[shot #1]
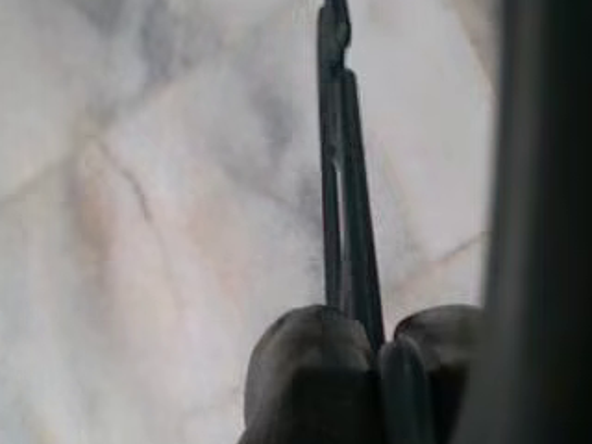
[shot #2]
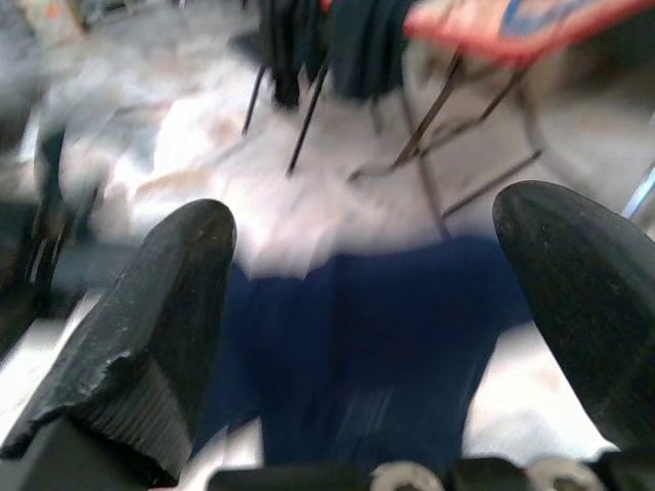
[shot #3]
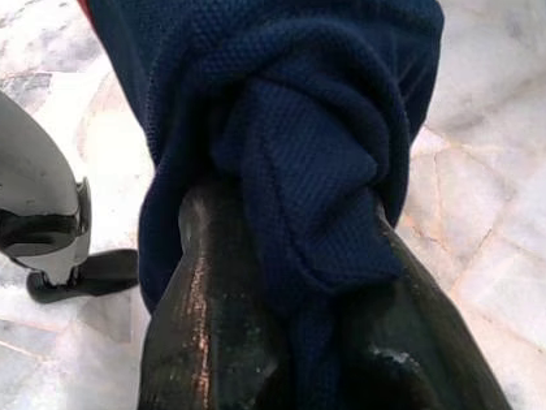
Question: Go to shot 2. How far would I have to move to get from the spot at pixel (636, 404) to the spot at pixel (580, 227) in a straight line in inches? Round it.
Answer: 1 inch

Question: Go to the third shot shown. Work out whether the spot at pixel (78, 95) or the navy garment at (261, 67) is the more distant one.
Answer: the spot at pixel (78, 95)

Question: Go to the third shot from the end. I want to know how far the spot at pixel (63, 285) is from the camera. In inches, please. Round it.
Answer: 27 inches

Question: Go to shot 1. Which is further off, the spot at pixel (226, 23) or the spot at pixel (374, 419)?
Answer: the spot at pixel (226, 23)

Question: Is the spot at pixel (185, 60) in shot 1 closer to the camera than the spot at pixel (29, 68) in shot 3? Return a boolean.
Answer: true

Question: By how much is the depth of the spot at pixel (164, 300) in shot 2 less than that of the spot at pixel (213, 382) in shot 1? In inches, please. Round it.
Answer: 22 inches

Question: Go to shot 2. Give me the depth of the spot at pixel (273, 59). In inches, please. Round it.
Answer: 35 inches

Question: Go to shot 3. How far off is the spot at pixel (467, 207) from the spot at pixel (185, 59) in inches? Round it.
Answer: 35 inches

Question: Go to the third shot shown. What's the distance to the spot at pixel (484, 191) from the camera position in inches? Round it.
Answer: 36 inches

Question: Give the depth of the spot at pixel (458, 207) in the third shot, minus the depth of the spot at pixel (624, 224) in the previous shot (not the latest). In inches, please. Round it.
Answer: 32 inches

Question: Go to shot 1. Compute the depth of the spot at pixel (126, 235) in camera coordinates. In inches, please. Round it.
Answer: 26 inches

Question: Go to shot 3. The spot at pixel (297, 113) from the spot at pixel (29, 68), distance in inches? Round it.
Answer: 39 inches

